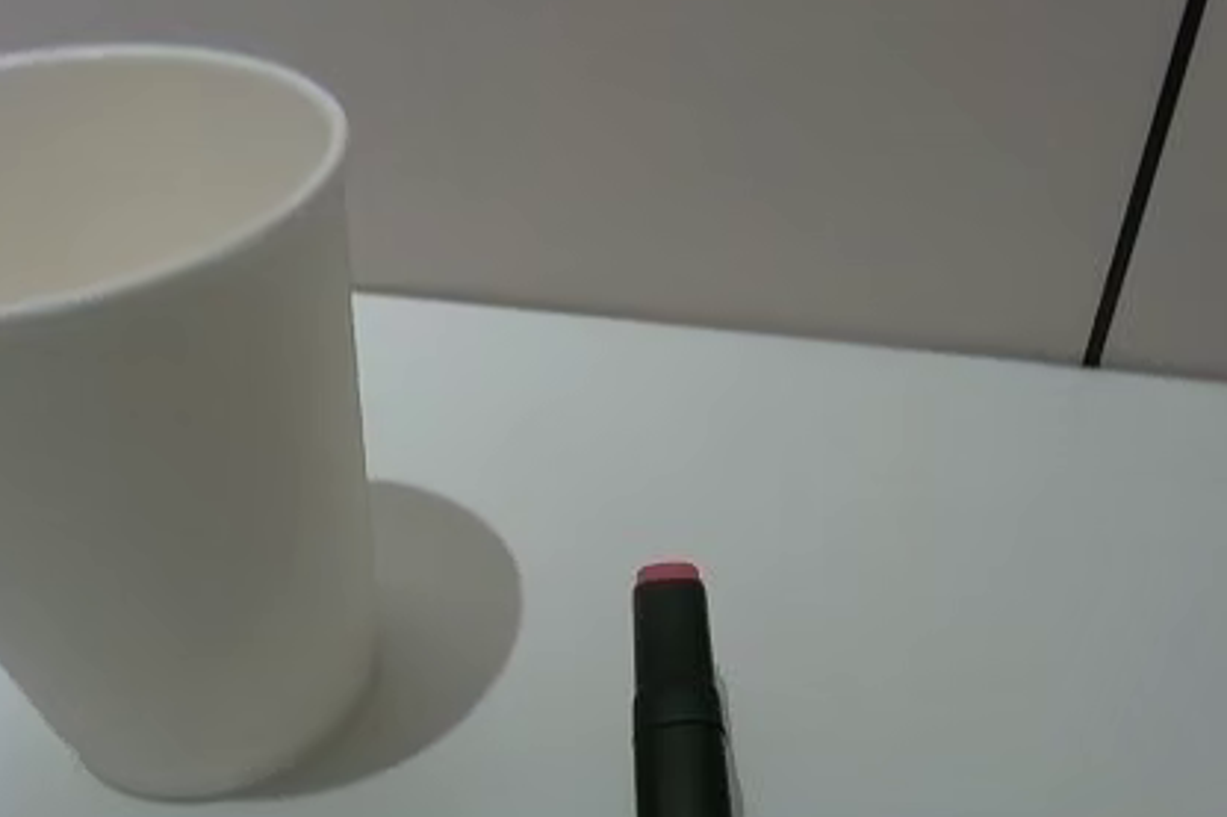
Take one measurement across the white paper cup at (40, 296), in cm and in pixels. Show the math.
True size ≈ 12.1 cm
Endpoints: (25, 54), (69, 743)
Size in pixels = √((69 − 25)² + (743 − 54)²) = 690 px
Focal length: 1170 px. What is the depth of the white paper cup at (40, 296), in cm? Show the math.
Depth = focal length × true size ÷ size in pixels = 1170 × 12.1 ÷ 690 = 20.5 cm
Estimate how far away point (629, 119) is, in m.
0.312
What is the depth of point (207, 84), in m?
0.195
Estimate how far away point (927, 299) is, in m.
0.330
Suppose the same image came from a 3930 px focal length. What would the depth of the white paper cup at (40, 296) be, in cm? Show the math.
Depth = focal length × true size ÷ size in pixels = 3930 × 12.1 ÷ 690 = 68.9 cm
